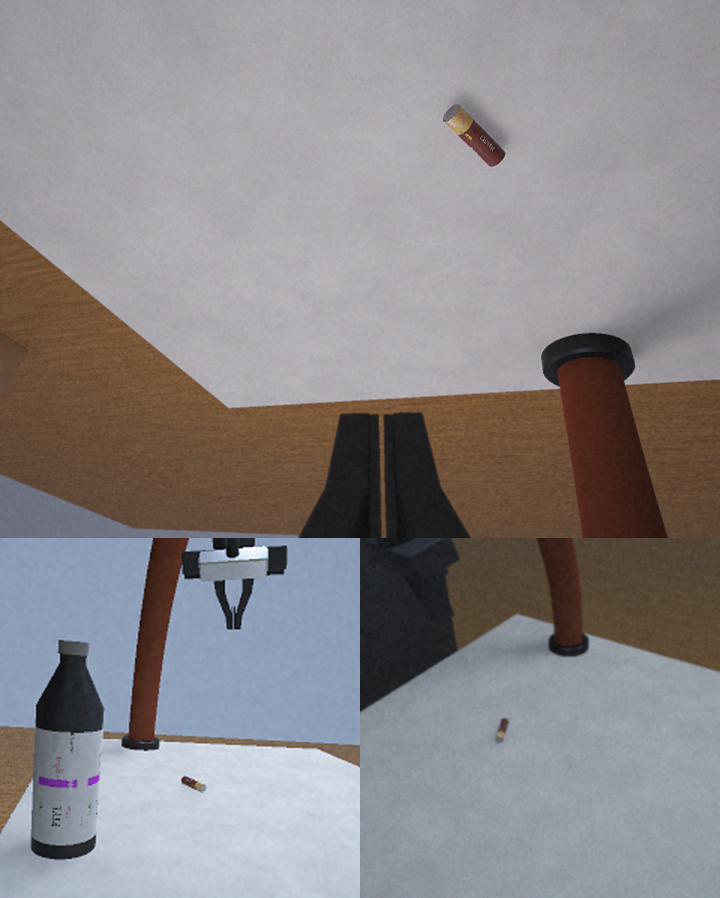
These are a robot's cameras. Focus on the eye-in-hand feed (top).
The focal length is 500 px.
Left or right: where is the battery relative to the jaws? Right.
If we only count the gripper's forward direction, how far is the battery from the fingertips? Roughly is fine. Approximately 249 millimetres.
